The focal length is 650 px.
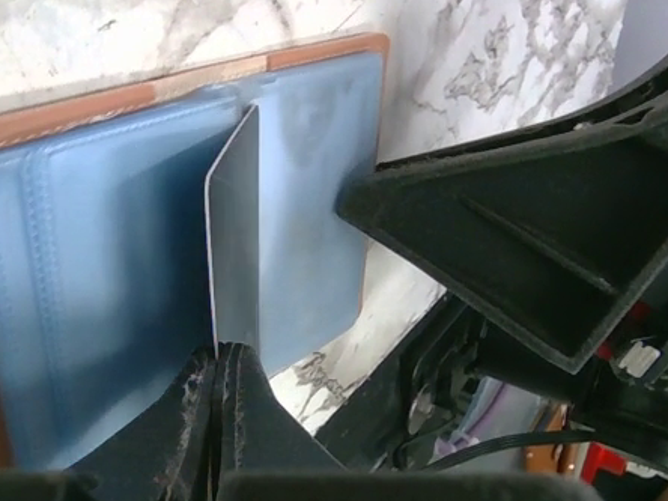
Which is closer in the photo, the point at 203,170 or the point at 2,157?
the point at 2,157

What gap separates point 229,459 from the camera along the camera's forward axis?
0.264 ft

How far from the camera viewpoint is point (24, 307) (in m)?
0.112

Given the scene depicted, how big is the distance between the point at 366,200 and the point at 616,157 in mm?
67

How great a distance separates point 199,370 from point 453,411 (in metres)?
0.296

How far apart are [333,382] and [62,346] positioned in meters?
0.157

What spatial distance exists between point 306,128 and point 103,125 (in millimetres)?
69

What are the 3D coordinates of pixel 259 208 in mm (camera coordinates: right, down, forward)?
(-20, -11, 171)

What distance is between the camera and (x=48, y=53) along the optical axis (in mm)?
115

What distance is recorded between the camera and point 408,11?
23.1 cm

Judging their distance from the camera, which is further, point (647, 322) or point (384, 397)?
point (384, 397)

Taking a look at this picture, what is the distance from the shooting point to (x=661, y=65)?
0.216 metres

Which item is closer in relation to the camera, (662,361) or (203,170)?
(203,170)

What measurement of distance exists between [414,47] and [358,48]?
0.156 feet

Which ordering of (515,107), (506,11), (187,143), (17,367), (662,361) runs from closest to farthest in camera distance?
(17,367)
(187,143)
(662,361)
(506,11)
(515,107)

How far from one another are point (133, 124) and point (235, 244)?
1.57 inches

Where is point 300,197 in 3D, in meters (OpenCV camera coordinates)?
(-0.010, -0.015, 0.185)

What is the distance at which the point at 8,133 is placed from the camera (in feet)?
0.349

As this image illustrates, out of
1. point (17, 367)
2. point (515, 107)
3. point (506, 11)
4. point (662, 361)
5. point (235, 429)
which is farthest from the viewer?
point (515, 107)

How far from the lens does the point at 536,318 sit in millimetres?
189

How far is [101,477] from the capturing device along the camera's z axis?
2.77 inches

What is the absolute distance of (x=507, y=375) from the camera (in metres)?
0.382

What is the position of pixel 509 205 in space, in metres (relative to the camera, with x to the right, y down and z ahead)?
(0.048, -0.012, 0.187)
